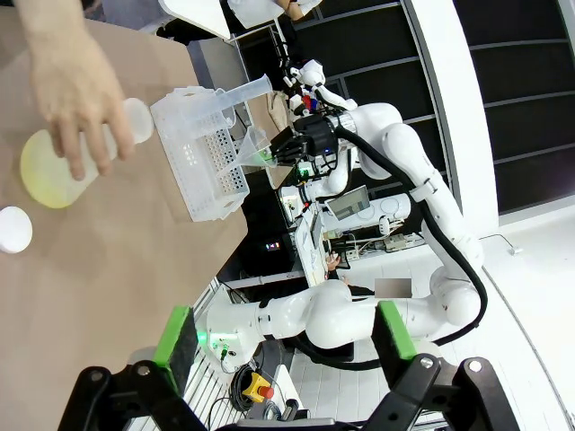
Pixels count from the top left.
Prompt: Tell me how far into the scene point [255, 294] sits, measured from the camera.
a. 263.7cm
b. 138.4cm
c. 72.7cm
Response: a. 263.7cm

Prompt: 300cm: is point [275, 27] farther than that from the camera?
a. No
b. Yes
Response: b. Yes

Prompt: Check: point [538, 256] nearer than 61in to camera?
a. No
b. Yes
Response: a. No

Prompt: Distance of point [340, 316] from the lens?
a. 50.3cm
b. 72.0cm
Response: b. 72.0cm

